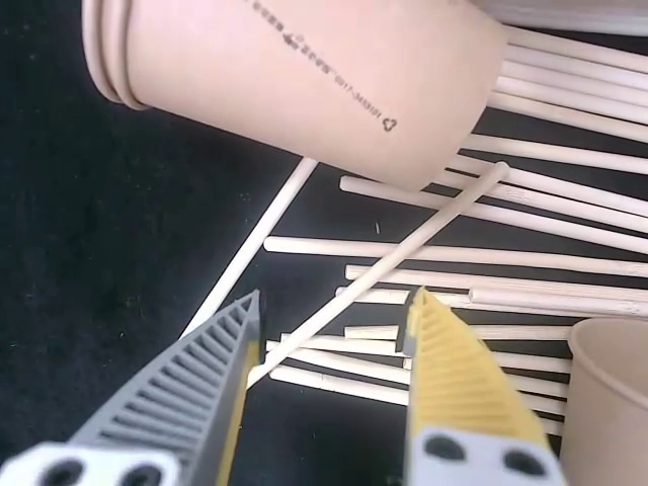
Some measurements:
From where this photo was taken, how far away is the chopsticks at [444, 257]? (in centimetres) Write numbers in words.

seventeen centimetres

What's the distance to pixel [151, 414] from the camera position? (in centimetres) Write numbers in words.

eight centimetres

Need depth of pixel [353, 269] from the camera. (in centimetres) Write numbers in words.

seventeen centimetres

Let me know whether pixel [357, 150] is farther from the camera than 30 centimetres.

no

